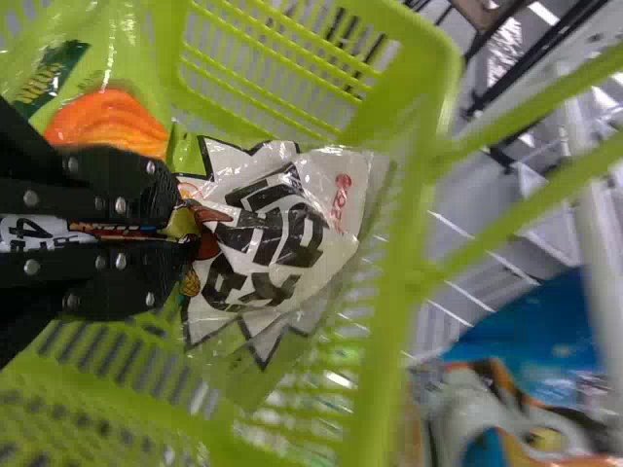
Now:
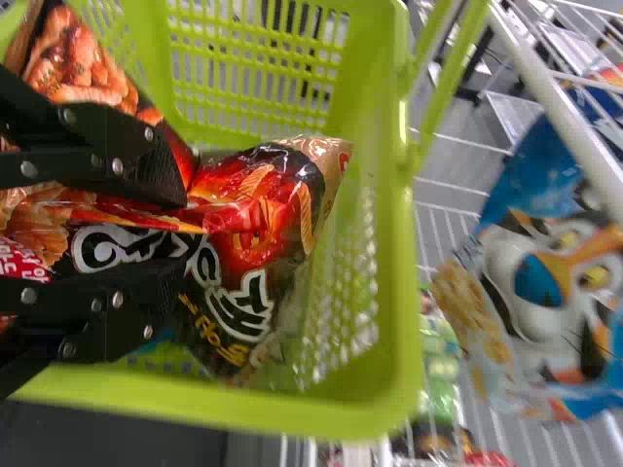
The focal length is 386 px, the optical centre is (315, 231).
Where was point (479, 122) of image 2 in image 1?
[502, 190]
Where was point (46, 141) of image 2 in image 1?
on the gripper
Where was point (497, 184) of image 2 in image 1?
[492, 314]
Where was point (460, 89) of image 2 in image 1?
[496, 150]
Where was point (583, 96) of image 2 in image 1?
out of view
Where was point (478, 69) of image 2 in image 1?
[522, 138]
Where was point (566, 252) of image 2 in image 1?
[538, 453]
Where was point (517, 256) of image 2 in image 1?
[477, 422]
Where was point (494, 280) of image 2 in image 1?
[440, 435]
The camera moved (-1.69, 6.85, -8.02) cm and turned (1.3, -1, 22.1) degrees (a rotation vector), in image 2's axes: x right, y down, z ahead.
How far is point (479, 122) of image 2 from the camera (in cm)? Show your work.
Match in image 1: (502, 190)
Lens distortion: small
Corrected for the turn = (502, 190) rotated by (-1.3, 1, -22.1) degrees = (482, 130)
Shift in y = 130 - 122 = 8 px, too small to triangulate
Estimated depth ≈ 213.2 cm
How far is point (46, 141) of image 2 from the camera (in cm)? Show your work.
Match in image 1: it moves with the camera, so can't triangulate
Estimated depth ≈ 11.2 cm
